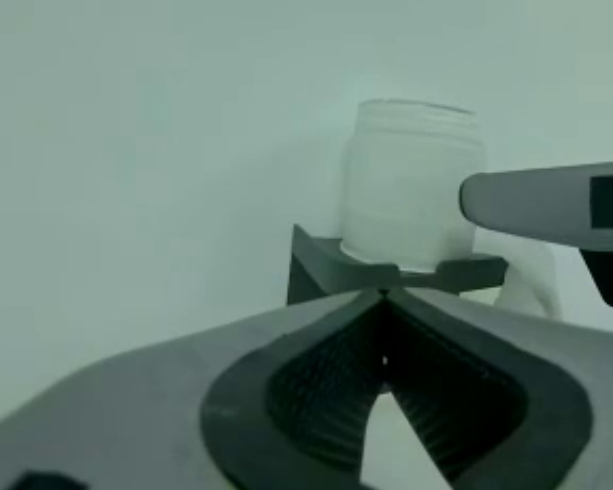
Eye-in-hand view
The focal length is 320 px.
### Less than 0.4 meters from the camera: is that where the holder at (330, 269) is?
Yes.

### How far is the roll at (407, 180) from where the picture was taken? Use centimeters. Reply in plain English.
Relative to the camera, the roll at (407, 180) sits at a depth of 17.9 centimeters.

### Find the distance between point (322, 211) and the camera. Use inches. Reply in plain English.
From the viewpoint of this photo, point (322, 211) is 9.7 inches away.

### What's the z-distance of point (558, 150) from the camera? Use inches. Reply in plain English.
The depth of point (558, 150) is 12.2 inches.

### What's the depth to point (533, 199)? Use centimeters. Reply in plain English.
The camera is separated from point (533, 199) by 11.7 centimeters.

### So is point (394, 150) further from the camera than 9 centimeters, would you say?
Yes.

